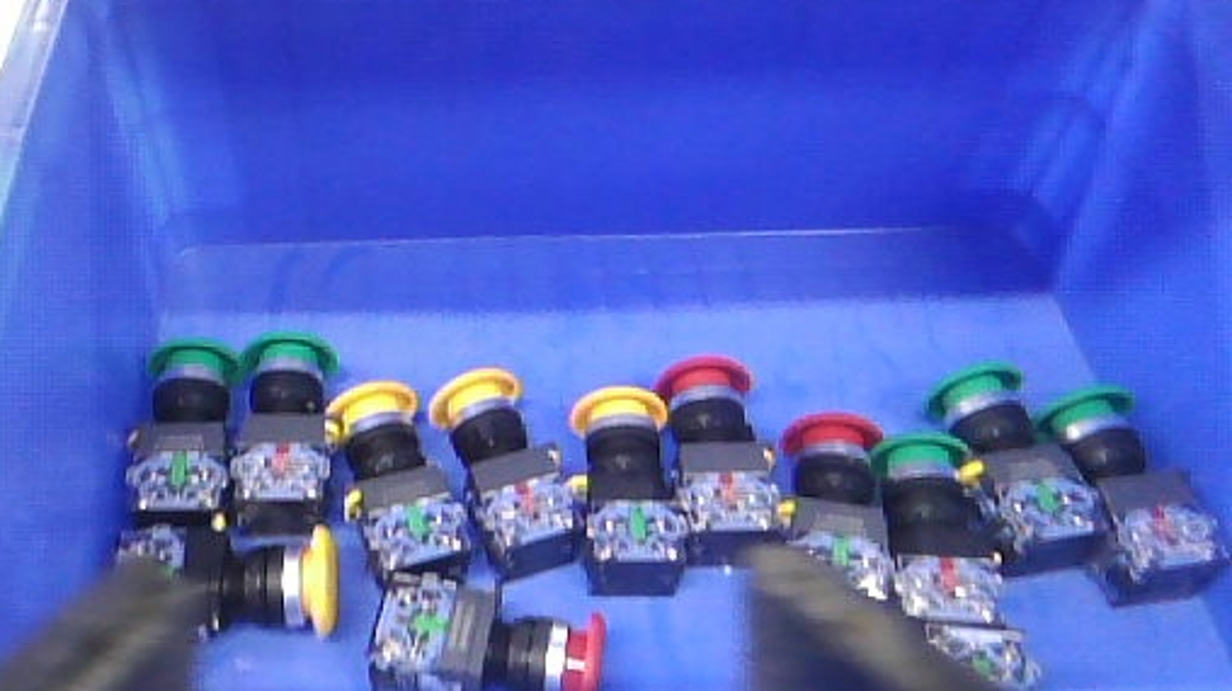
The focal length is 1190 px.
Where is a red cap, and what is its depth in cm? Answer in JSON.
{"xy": [808, 432], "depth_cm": 45.8}
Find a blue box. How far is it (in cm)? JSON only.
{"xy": [857, 153], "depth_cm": 52.4}
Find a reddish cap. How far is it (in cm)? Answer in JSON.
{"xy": [588, 646], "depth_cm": 39.7}
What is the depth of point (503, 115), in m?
0.496
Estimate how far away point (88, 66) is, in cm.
42.7
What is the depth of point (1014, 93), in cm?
50.3
